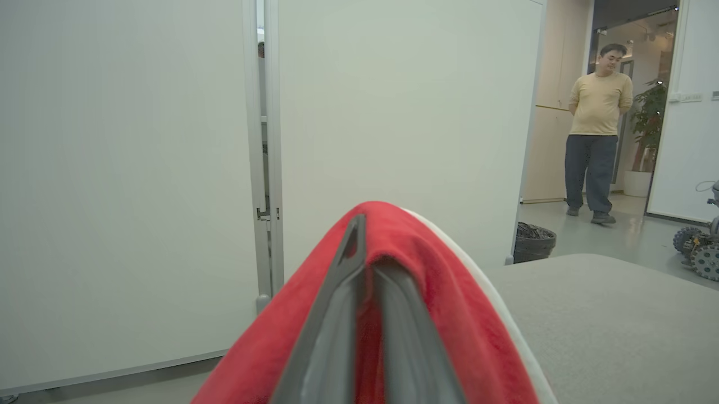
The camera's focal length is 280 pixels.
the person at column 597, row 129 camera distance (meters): 2.30
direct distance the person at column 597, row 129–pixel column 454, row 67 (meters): 2.20
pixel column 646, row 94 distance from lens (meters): 3.06
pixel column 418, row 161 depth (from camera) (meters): 0.95
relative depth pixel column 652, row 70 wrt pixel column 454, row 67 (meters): 2.13
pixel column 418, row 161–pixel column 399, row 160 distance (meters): 0.08
